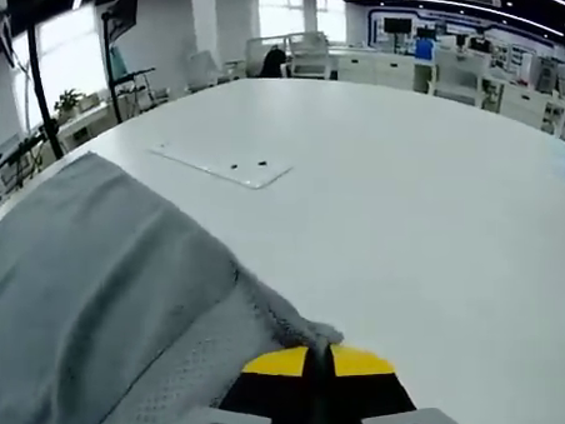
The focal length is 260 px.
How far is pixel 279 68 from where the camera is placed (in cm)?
234.3

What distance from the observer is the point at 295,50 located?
243.8cm

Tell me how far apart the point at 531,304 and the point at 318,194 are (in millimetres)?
207

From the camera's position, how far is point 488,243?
0.166m

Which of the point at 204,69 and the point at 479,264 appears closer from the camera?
the point at 479,264

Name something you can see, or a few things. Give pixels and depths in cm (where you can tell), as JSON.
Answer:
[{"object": "flat white plate", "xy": [223, 163], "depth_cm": 32.5}, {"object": "towel", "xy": [85, 300]}]

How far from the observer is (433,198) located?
0.728 feet

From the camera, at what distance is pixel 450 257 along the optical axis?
6.40 inches

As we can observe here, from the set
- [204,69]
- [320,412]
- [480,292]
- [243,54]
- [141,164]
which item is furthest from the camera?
[243,54]

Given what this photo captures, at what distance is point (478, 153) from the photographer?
0.298m

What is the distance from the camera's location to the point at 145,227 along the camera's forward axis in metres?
0.208

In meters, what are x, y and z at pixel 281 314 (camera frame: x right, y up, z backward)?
(-0.001, -0.055, -0.134)

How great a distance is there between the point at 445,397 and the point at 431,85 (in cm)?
244.6

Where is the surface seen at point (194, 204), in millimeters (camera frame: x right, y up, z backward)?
(-89, 8, -256)

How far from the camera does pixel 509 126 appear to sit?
1.341ft

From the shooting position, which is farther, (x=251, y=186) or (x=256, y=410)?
(x=251, y=186)

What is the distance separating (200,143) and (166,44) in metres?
4.893

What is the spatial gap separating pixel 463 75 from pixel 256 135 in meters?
2.238
